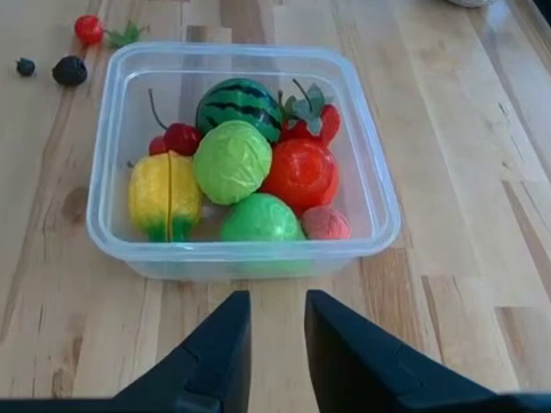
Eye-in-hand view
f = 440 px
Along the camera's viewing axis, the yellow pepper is 268 mm out.
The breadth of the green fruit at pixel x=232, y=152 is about 47 mm.
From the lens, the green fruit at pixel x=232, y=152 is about 256 mm away.
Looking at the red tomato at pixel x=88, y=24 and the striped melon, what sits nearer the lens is the striped melon.
